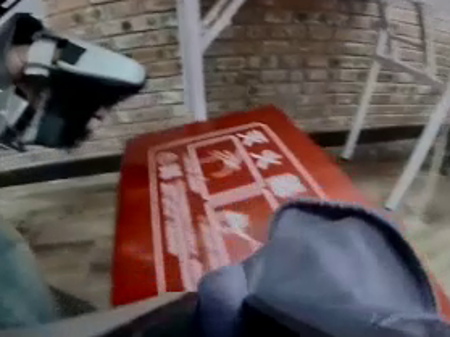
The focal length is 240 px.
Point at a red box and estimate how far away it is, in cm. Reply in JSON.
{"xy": [191, 183], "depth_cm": 20.3}
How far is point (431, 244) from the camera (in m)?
0.725
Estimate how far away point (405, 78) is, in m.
1.038
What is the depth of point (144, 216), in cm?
17.8
